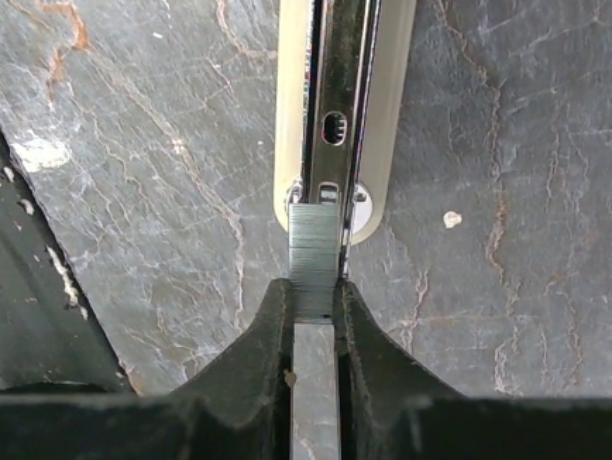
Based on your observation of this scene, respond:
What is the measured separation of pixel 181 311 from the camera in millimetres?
238

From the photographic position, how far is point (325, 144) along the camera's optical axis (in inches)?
5.20

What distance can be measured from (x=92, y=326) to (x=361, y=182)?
0.481ft

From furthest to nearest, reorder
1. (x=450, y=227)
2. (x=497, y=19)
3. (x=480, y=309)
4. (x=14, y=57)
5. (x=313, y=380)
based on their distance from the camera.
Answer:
(x=313, y=380) > (x=480, y=309) > (x=450, y=227) > (x=14, y=57) > (x=497, y=19)

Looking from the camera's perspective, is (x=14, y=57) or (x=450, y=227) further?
(x=450, y=227)

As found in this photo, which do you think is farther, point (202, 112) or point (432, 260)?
point (432, 260)

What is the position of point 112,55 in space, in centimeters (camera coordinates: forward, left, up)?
(16.3, 5.7, 5.1)

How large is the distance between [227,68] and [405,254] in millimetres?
91

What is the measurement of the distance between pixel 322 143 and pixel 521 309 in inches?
4.95

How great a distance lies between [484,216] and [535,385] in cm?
10.5

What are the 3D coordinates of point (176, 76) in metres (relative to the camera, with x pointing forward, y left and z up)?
(0.165, 0.038, 0.046)

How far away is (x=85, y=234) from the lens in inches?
8.40

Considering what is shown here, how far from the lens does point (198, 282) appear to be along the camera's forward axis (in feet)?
0.737

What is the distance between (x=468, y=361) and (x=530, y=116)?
0.121 meters

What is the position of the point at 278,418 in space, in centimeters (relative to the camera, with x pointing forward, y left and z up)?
(7.6, 0.4, -2.6)

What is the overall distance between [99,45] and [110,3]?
0.046 ft

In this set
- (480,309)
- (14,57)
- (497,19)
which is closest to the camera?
(497,19)

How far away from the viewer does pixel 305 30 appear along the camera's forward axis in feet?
0.492

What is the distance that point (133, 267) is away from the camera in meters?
0.223

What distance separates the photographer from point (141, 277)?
22.6cm

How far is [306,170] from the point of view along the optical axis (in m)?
0.135

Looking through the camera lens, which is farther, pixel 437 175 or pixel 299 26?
pixel 437 175

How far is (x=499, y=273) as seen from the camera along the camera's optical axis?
20.2cm
